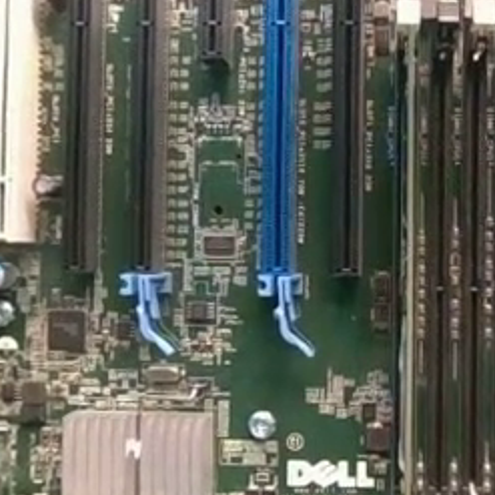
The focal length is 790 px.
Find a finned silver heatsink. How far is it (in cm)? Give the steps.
Location: (137, 493)
Edge pixels: (63, 482), (213, 482)
Size in the image = 213 - 63 = 150 px
Real size ≈ 4.4 cm
Distance = focal length · real size / size in the image = 790 · 4.4 / 150 = 23.2 cm
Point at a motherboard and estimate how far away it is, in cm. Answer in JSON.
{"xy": [493, 189], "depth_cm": 24.1}
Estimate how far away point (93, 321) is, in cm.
24.5
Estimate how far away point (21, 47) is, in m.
0.238
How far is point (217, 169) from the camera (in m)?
0.246
